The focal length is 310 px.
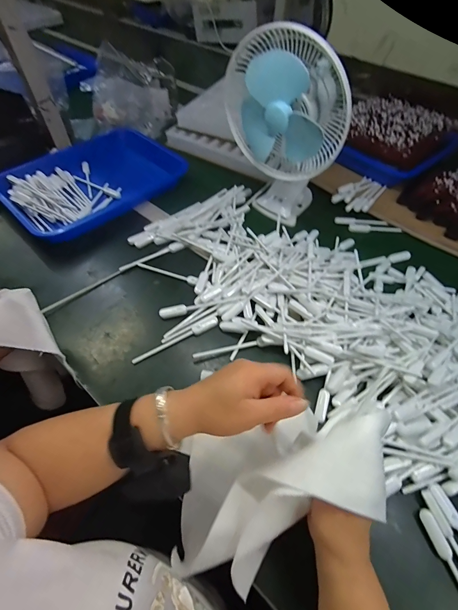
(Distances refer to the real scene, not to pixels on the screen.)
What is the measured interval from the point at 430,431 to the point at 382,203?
1.591 feet

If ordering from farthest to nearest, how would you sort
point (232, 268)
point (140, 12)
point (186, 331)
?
point (140, 12) > point (232, 268) > point (186, 331)

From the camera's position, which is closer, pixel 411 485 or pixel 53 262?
pixel 411 485

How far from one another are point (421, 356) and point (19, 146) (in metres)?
0.93

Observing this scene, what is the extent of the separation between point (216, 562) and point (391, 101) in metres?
1.07

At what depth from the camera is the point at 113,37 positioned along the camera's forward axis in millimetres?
1643

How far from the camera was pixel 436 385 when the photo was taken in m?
0.41

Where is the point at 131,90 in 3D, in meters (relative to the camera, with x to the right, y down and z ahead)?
(-0.258, -0.570, 0.811)

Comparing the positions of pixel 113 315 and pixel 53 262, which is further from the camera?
pixel 53 262

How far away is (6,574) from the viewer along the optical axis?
189mm

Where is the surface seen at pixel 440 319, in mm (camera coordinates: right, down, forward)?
(340, 24, 490)

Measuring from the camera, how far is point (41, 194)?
2.105ft

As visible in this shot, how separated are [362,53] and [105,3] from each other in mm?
1567

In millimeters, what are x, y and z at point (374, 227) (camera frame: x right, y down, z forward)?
(306, -164, 645)

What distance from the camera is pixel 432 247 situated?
608 mm

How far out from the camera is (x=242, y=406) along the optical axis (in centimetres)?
26.8

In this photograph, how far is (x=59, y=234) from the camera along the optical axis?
1.872ft

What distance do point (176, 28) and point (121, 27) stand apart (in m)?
0.37

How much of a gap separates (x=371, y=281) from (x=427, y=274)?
11.2 cm

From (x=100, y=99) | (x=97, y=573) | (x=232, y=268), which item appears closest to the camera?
(x=97, y=573)

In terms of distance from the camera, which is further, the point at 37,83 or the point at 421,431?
the point at 37,83

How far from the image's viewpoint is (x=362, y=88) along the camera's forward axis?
1.14 m

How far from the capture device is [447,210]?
0.63 metres
